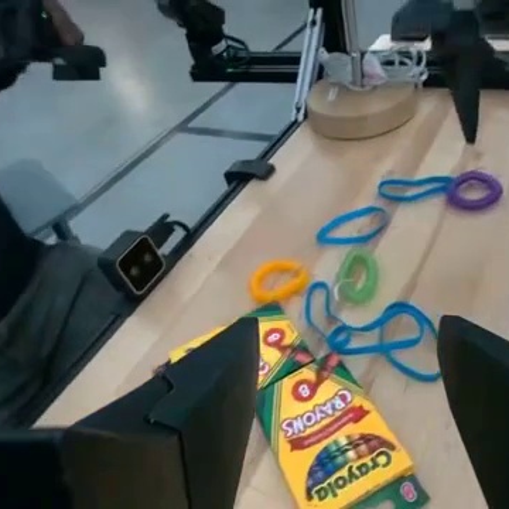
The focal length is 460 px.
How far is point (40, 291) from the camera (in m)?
0.67
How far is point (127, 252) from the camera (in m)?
0.41
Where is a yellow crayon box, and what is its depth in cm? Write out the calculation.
Pixel: (347, 465)
Edges: (283, 473), (386, 426)
Size in the image = sqrt((386 - 283)^2 + (473 - 426)^2) = 113 px
True size: about 7.1 cm
Depth = focal length * true size / size in the image = 460 * 7.1 / 113 = 28.9 cm
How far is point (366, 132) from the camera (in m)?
0.56
